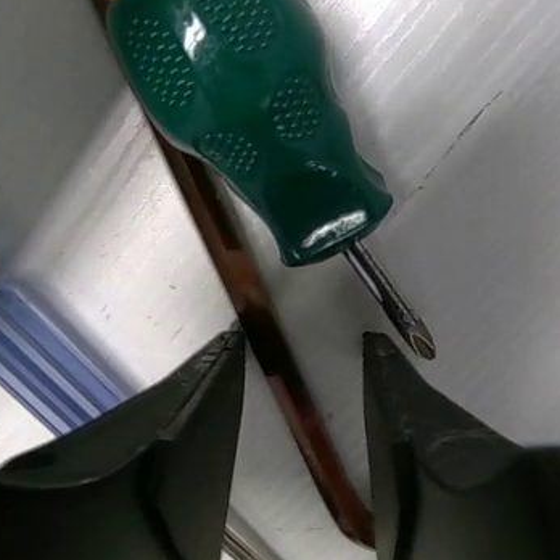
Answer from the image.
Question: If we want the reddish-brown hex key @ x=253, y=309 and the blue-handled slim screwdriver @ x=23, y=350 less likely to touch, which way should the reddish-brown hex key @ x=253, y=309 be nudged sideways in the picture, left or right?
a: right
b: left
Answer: a

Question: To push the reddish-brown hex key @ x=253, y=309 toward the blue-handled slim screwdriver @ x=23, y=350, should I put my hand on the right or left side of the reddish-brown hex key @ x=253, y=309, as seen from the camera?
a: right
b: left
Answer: a

